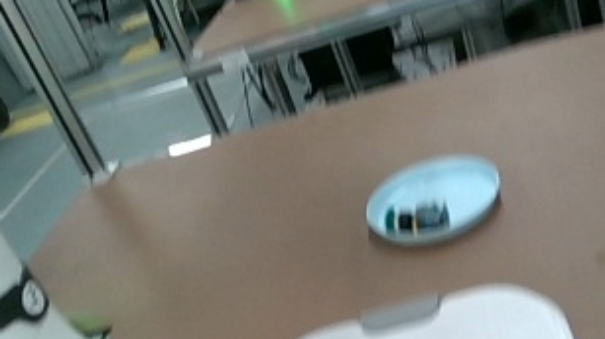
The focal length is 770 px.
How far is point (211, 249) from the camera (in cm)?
112.6
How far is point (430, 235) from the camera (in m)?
0.955
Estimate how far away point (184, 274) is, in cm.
108.6
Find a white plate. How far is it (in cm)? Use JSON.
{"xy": [462, 184], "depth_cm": 103.7}
